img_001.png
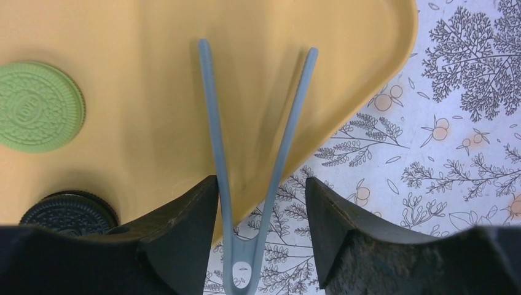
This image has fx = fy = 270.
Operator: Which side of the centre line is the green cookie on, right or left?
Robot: left
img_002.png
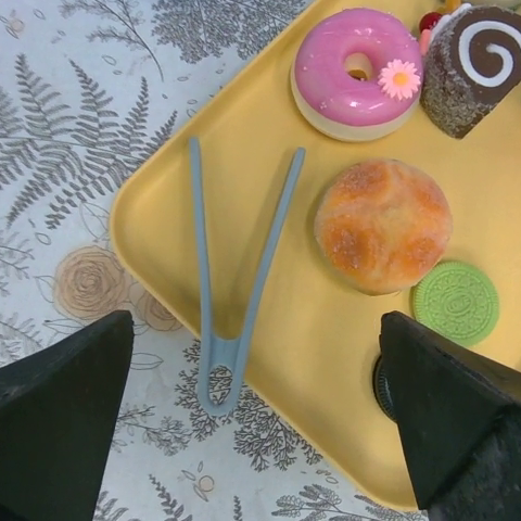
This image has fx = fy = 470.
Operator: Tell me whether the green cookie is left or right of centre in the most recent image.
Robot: right
